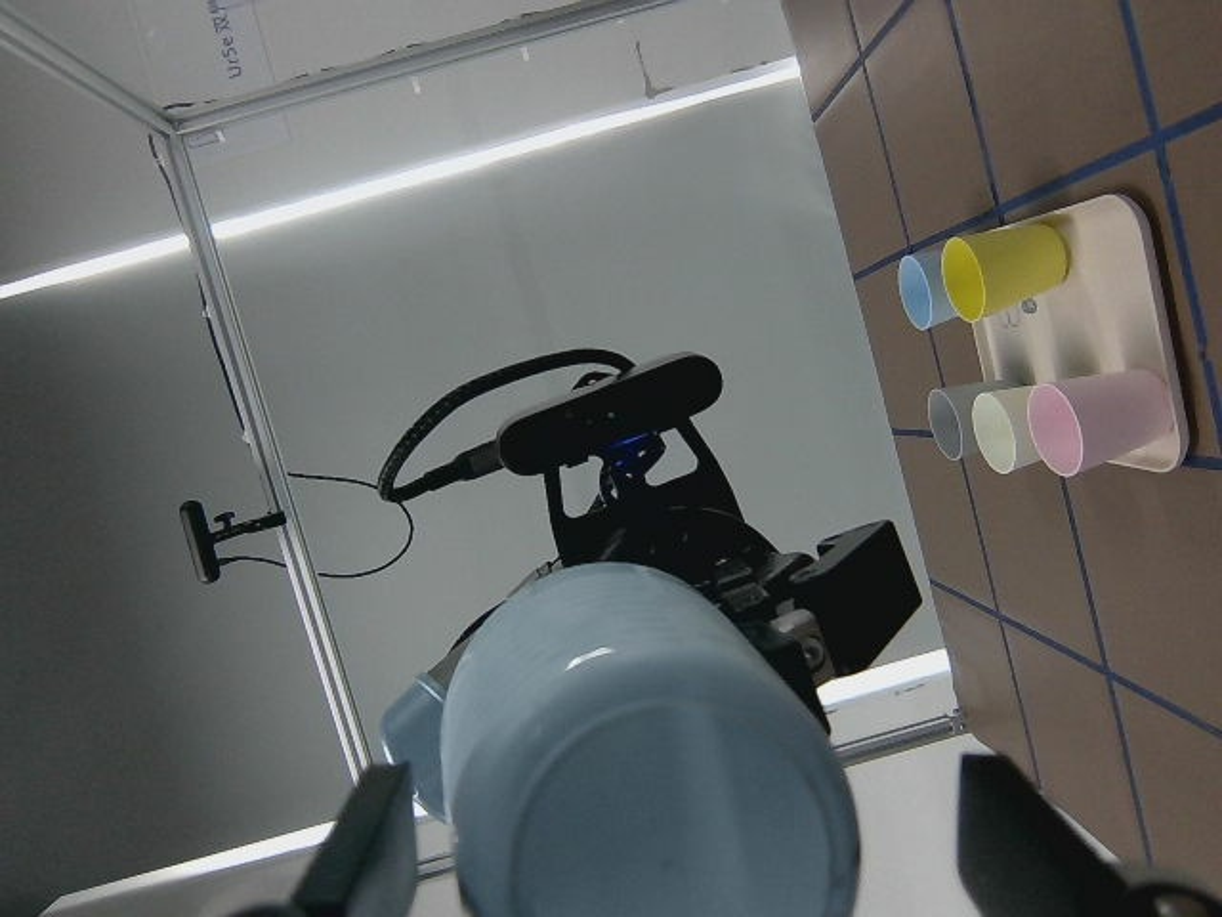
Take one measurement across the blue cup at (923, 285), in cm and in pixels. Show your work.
Real size ≈ 7.2 cm
Endpoints: (916, 255), (933, 325)
Size in the image = sqrt((933 - 916)^2 + (325 - 255)^2) = 72 px
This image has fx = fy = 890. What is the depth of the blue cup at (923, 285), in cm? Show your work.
Depth = focal length * real size / size in the image = 890 * 7.2 / 72 = 89.0 cm
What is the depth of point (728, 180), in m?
2.08
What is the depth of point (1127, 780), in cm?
90.8
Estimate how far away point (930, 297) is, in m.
0.88
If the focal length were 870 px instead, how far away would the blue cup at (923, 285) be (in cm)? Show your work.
Depth = focal length * real size / size in the image = 870 * 7.2 / 72 = 87.0 cm
